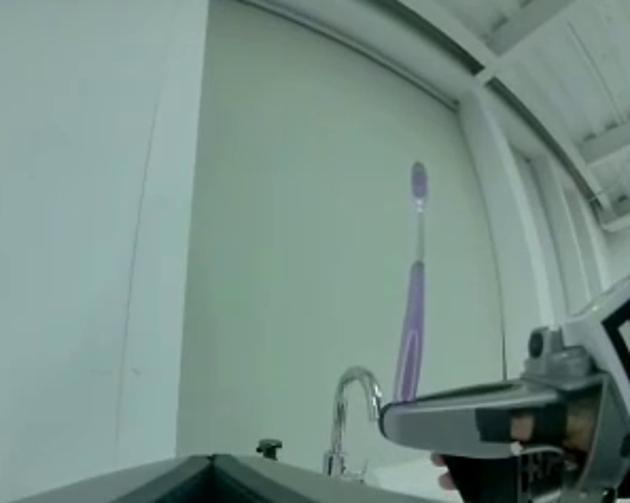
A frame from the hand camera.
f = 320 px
deeper of the surface at [501, 283] and the surface at [81, 226] = surface at [501, 283]
the surface at [410, 37] depth from viewpoint (m) = 1.64
range to the surface at [66, 147] (m) = 0.47
lens-to-surface at [321, 54] distance (m) = 1.41
the surface at [183, 181] distance to camera (m) = 0.59
estimated depth of the surface at [465, 149] (m) = 1.91
